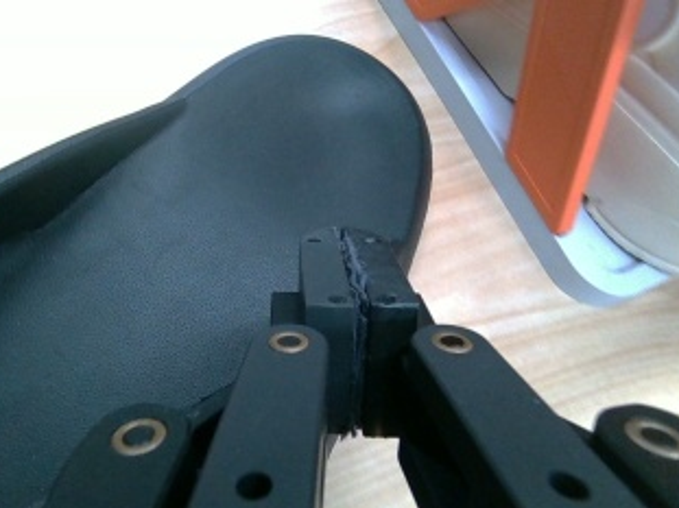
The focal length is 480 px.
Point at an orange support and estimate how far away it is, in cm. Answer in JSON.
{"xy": [579, 38], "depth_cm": 14.4}
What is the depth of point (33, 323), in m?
0.126
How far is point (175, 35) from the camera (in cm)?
19.0
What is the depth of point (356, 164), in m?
0.175
